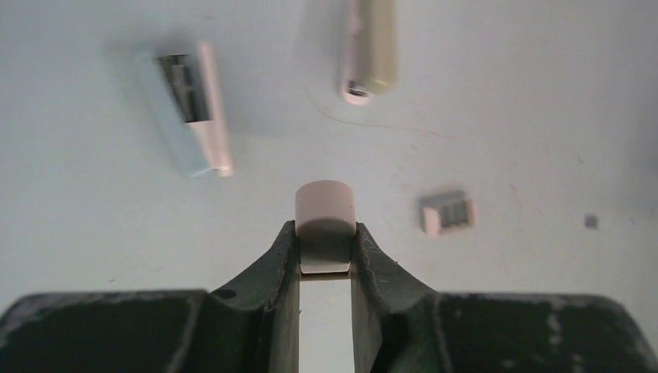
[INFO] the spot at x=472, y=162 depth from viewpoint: 37.3 cm.
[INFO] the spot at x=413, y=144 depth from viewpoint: 34.6 cm.
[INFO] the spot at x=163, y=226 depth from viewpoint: 26.7 cm.
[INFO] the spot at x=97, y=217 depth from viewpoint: 25.1 cm.
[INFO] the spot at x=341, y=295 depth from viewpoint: 7.0 cm.
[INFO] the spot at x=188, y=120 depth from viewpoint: 24.9 cm.
